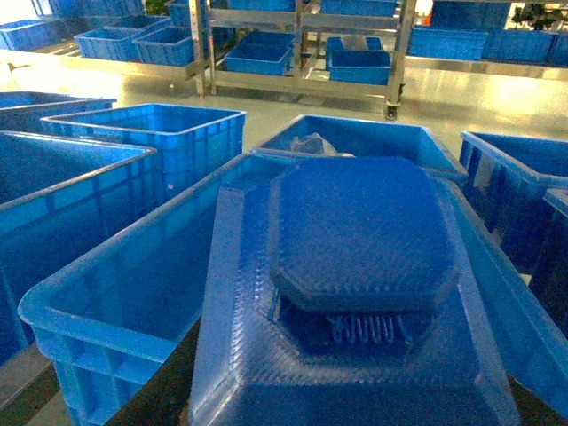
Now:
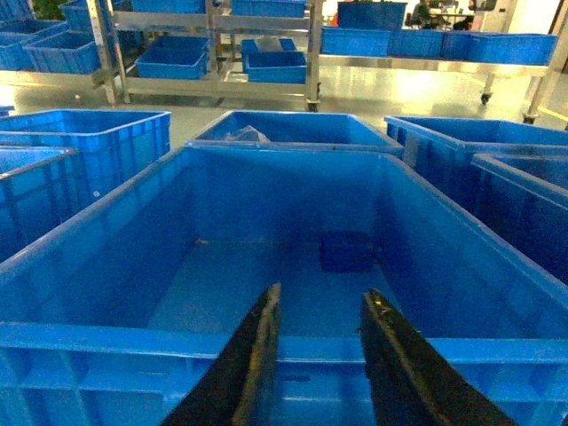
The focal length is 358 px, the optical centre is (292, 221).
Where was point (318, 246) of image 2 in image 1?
hidden
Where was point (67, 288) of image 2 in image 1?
[124, 283]
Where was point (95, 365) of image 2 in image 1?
[128, 361]
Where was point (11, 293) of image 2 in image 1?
[80, 286]
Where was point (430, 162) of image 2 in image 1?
[501, 191]
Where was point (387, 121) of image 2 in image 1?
[463, 137]
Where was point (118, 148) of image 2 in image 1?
[193, 146]
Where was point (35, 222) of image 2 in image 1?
[115, 212]
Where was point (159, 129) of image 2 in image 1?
[233, 128]
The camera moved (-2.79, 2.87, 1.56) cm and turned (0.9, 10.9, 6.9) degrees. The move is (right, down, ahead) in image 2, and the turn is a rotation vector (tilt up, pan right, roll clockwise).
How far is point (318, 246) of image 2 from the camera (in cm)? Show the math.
In image 1: hidden, so can't triangulate
Depth by eye ≈ 57.4 cm
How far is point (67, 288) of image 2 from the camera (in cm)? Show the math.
In image 1: (124, 283)
Lens distortion: small
With the camera's turn undone = (124, 283) rotated by (-0.9, -10.9, -6.9) degrees = (42, 323)
Parallax in y = 323 - 288 = 35 px
Pixels from centre = 323 - 221 = 102 px
Depth = (focal length · move down - pixels from centre · move ahead) / parallax = (358 · 2.87 - 102 · 1.56) / 35 = (1027.46 - 159.12) / 35 = 868.34 / 35 = 24.8 cm
